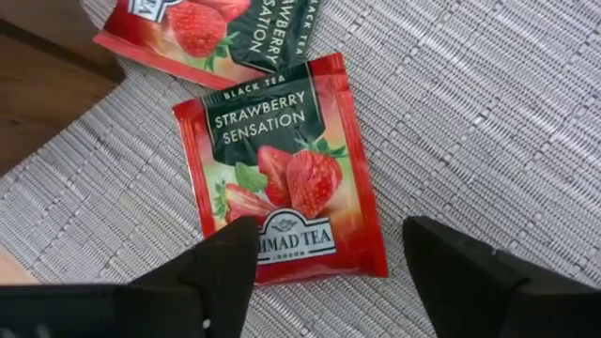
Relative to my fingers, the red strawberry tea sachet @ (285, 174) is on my left.
